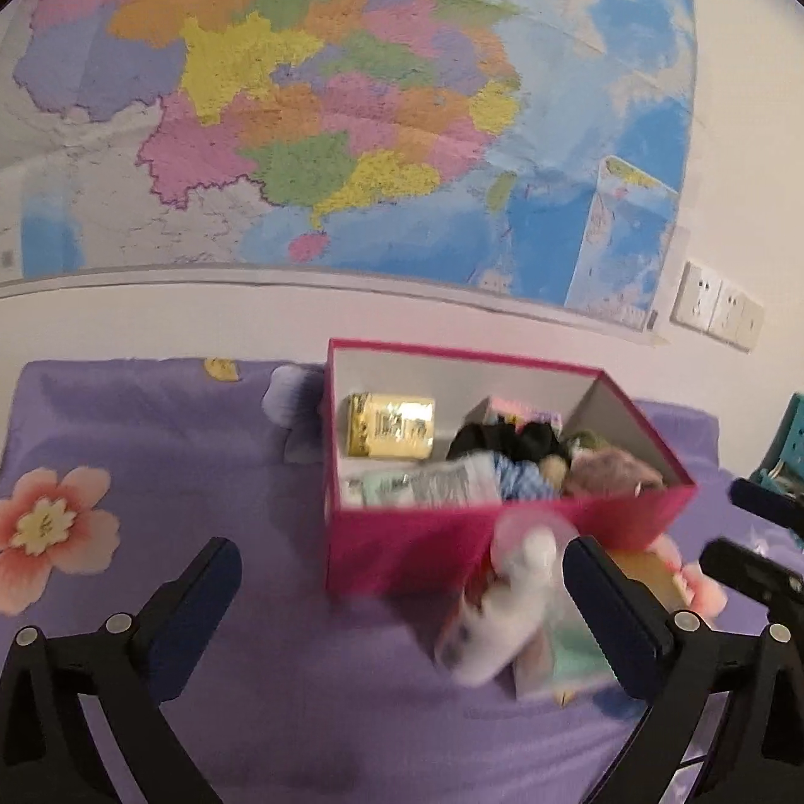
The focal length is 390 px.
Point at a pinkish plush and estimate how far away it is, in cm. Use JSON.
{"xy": [610, 473], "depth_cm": 28.7}
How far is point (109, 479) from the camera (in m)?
0.28
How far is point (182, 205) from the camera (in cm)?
27.1
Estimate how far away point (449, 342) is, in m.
0.41
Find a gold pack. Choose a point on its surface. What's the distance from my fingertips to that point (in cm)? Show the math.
Where the fingertips would meet: at (402, 528), depth: about 13.1 cm
Gold pack: at (392, 426), depth: about 34.8 cm
Forward = object depth - fingertip depth = 34.8 - 13.1 = 21.7 cm
Right of the fingertips: about -0.9 cm
Down from the fingertips: about -3.5 cm
Total distance = sqrt(forward^2 + right^2 + down^2) = sqrt(21.7^2 + (-0.9)^2 + (-3.5)^2) = 22.0 cm
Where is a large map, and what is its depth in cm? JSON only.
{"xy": [307, 142], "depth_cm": 26.3}
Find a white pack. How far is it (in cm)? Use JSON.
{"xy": [433, 483], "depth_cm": 30.9}
